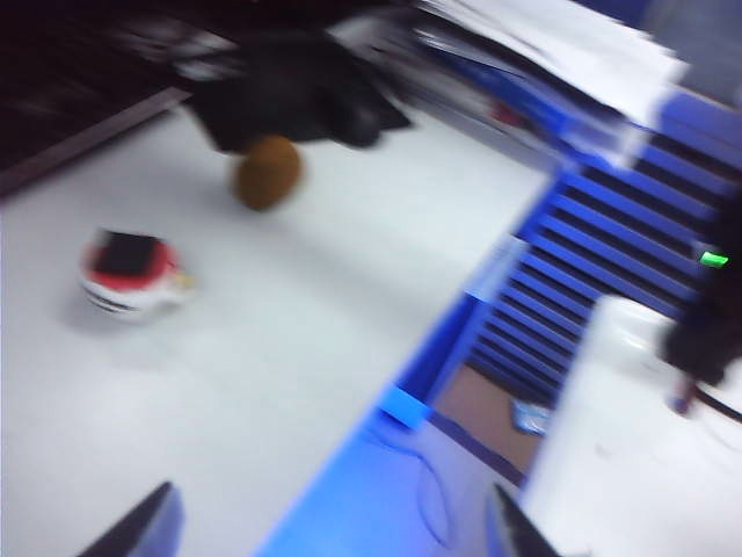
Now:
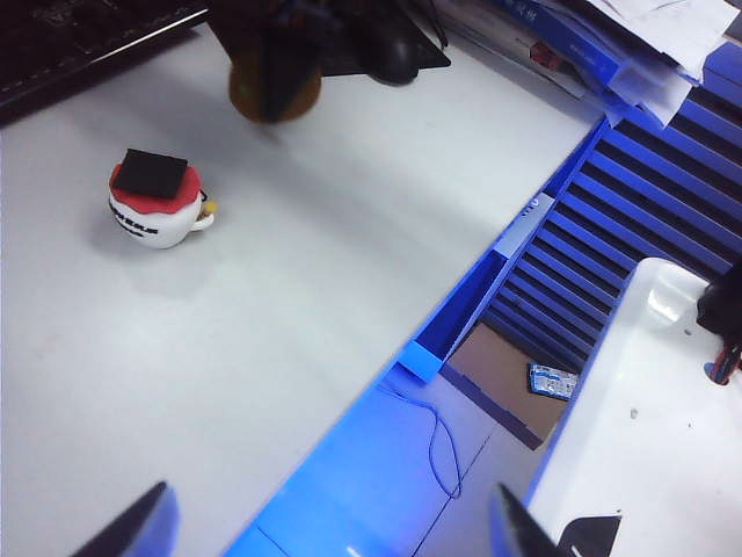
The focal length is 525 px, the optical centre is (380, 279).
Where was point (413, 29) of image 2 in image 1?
[376, 96]
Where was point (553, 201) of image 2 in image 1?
[527, 245]
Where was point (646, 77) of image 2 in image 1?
[596, 127]
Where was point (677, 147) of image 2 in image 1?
[637, 188]
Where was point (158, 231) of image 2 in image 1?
[129, 306]
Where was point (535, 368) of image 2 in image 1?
[518, 405]
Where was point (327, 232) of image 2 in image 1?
[299, 295]
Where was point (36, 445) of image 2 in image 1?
[14, 529]
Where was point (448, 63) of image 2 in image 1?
[411, 124]
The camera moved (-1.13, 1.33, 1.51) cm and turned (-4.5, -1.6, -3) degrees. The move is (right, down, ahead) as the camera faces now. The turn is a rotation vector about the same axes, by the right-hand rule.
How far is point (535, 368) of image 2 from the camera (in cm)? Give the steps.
Same point in image 1: (518, 405)
Lens distortion: small
Without the rotation = (518, 405) rotated by (4.5, 1.6, 3) degrees = (526, 370)
Parallax in x = 526 - 535 = -9 px, too small to triangulate
Estimated depth ≈ 122.7 cm
